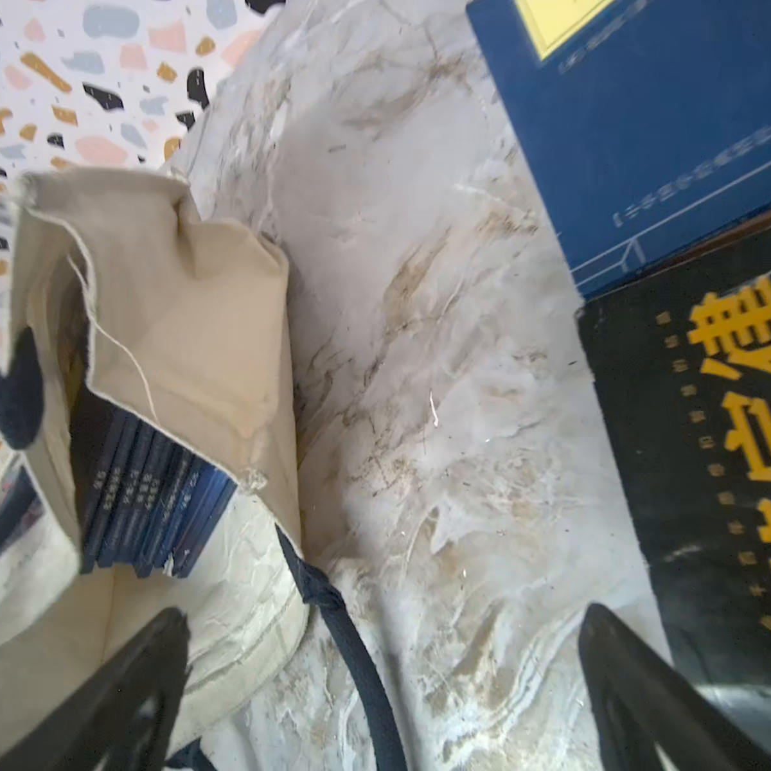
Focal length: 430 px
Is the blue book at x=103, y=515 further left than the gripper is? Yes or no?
yes

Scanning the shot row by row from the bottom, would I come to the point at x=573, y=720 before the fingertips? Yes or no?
yes

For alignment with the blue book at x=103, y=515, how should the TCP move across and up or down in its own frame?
left: 0.208 metres / down: 0.134 metres

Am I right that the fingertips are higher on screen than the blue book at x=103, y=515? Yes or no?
no

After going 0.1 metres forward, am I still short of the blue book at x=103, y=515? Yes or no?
yes

